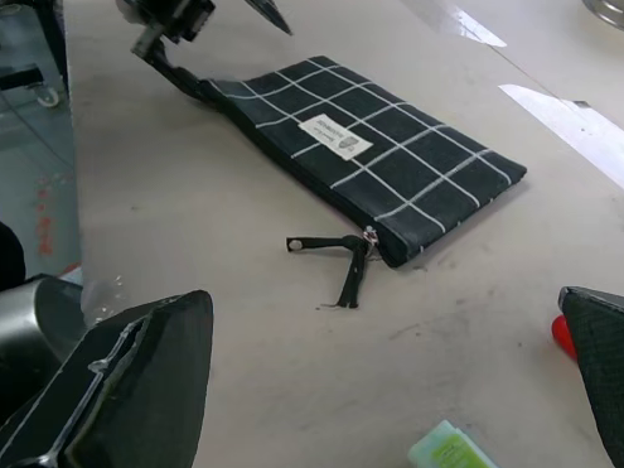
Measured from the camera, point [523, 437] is 18.9 centimeters away.
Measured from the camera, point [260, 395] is 20.0 centimeters away.
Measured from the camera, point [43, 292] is 40.2 centimeters away.
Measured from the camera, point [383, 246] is 25.7 centimeters away.
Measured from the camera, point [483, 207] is 28.1 centimeters away.
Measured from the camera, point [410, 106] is 35.4 centimeters away.
